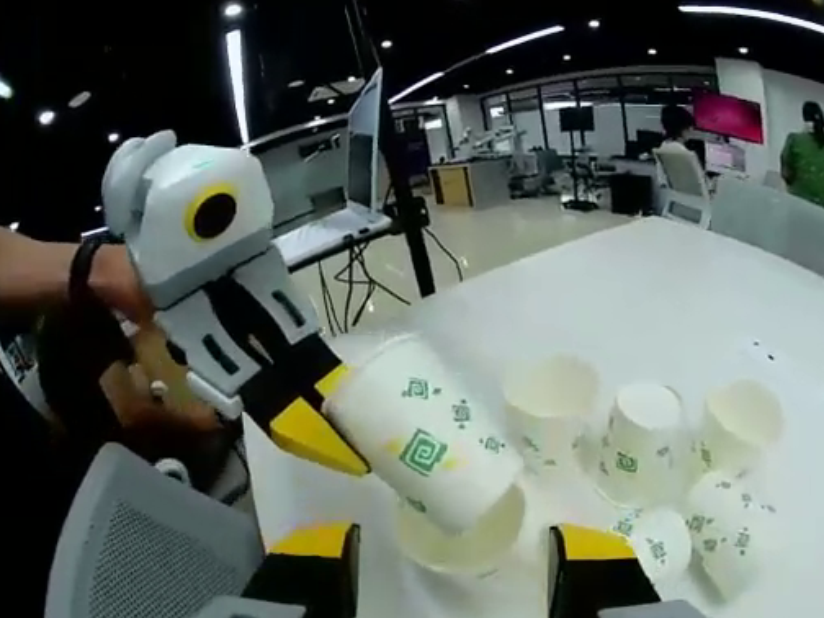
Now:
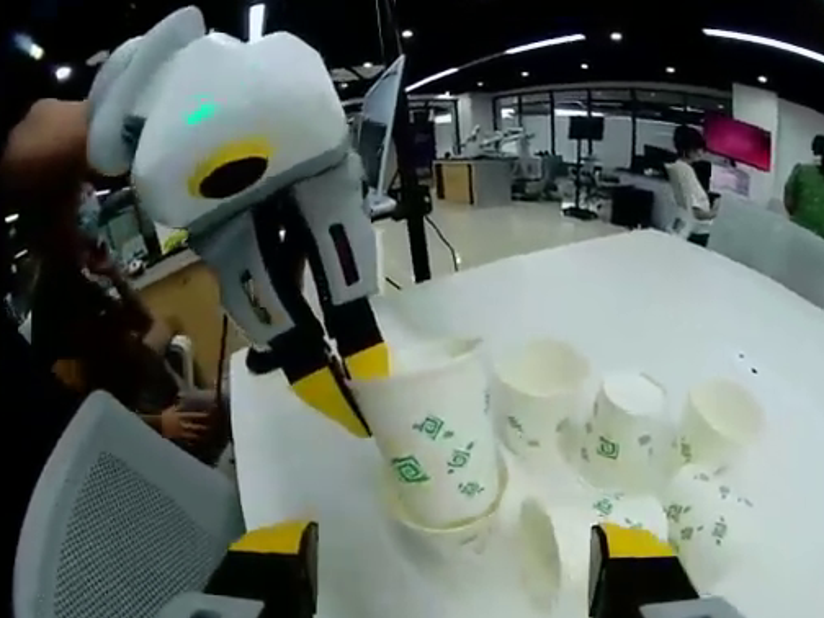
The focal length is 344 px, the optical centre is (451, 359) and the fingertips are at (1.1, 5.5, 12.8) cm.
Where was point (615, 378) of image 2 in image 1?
[629, 389]
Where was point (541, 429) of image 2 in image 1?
[557, 447]
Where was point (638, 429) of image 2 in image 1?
[655, 442]
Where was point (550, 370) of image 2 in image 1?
[559, 388]
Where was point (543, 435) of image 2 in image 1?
[559, 454]
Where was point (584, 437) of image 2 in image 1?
[602, 451]
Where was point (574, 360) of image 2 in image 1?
[585, 375]
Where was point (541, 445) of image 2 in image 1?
[558, 463]
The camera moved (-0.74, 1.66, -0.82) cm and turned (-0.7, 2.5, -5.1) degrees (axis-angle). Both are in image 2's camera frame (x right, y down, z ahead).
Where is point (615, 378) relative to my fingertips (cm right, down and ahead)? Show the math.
In image 1: (629, 389)
Lens distortion: too large to triangulate
Depth ~ 23.6 cm
Right of the camera ~ 12.3 cm
Down from the camera ~ 1.4 cm
Offset = (right, down, depth) - fingertips = (12.3, 1.4, 23.6) - (1.1, 5.5, 12.8) = (11.2, -4.1, 10.8) cm
Would the fingertips close on that exact spot? no
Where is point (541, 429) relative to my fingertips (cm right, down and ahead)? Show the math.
In image 1: (557, 447)
Lens distortion: too large to triangulate
Depth ~ 25.6 cm
Right of the camera ~ 7.0 cm
Down from the camera ~ 5.4 cm
Offset = (right, down, depth) - fingertips = (7.0, 5.4, 25.6) - (1.1, 5.5, 12.8) = (5.9, -0.1, 12.8) cm
Would the fingertips close on that exact spot? no
